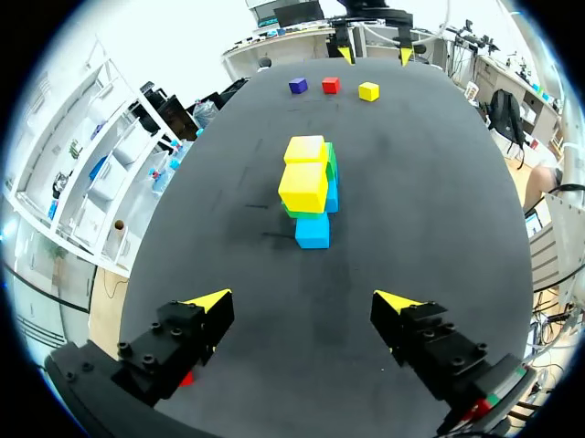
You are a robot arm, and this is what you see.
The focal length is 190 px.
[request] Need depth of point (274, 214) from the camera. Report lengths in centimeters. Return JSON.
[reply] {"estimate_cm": 24.1}
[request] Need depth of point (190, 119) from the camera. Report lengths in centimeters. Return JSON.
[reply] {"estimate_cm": 155.7}
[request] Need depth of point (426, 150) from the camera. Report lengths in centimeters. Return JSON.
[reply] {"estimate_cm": 23.3}
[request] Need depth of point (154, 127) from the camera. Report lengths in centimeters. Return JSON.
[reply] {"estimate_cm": 110.5}
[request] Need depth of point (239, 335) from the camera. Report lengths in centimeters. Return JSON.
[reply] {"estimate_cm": 18.2}
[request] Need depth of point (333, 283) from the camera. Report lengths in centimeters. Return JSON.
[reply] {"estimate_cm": 18.8}
